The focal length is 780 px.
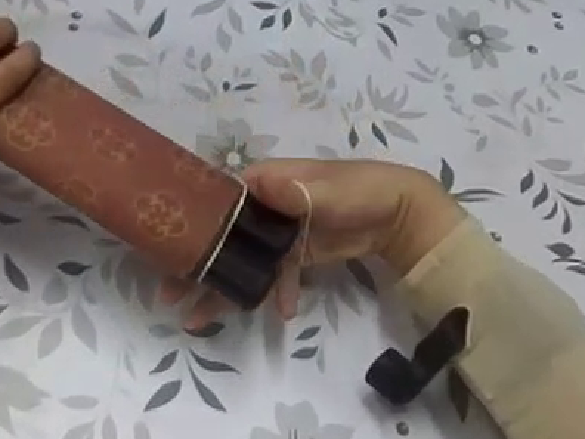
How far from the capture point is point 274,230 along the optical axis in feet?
1.476

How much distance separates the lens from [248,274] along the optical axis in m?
0.429

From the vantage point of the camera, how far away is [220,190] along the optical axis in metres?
0.439

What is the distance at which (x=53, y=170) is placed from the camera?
16.03 inches

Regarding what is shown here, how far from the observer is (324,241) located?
20.18 inches

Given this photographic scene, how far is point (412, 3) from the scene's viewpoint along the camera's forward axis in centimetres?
72.4

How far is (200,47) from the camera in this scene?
629 millimetres

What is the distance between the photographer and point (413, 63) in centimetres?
68.3

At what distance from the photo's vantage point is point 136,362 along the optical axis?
18.81 inches
